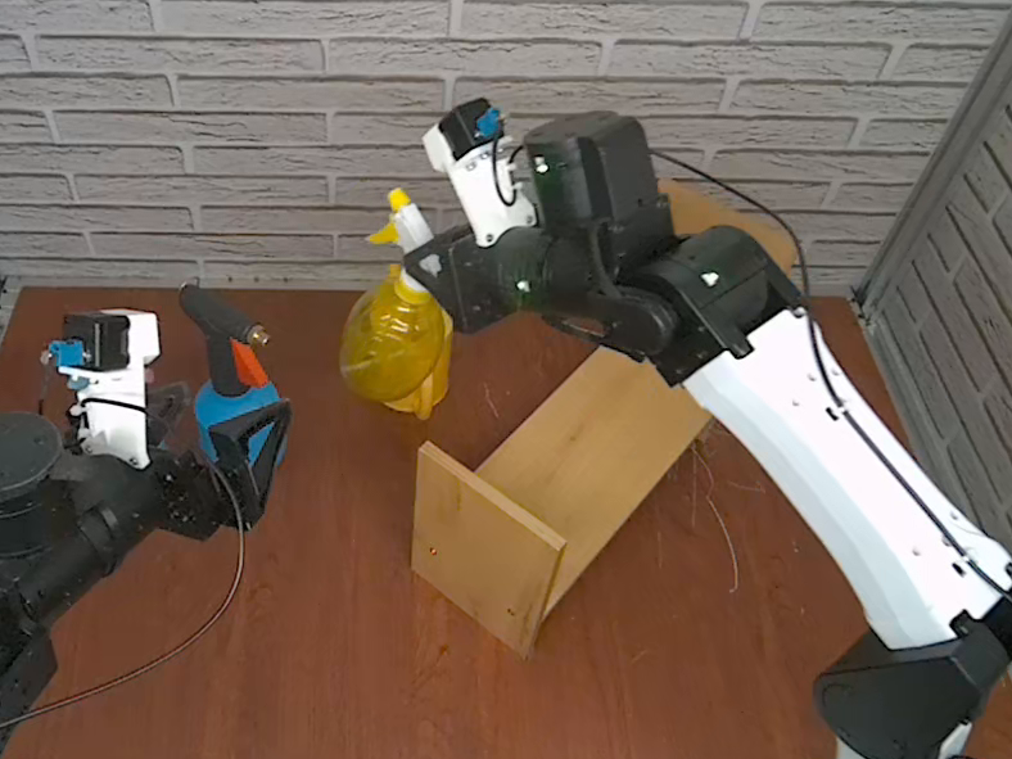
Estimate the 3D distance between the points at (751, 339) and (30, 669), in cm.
40.9
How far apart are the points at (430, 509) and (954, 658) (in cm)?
45.9
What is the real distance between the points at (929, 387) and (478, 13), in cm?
72.5
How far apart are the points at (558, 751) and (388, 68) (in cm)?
72.3
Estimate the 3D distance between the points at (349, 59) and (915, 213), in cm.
71.5
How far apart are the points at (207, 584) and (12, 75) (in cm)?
60.1
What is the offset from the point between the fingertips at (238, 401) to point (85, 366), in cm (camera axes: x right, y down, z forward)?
-6.8, -2.2, -11.8
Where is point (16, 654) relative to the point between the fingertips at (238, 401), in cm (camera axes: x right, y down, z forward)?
-8.3, 12.2, -17.8
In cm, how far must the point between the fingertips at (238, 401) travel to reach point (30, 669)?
23.2
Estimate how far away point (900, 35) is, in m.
0.991
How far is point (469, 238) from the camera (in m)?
0.625
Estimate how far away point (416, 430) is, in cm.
108.4
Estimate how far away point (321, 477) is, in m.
1.039
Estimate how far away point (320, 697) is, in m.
0.891
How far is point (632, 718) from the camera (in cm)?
88.0
